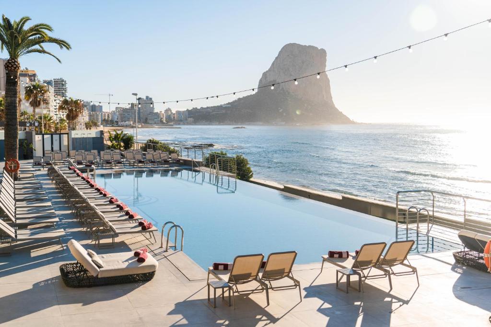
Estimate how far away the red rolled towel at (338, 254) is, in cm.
702.0
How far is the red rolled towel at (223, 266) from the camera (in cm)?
625.0
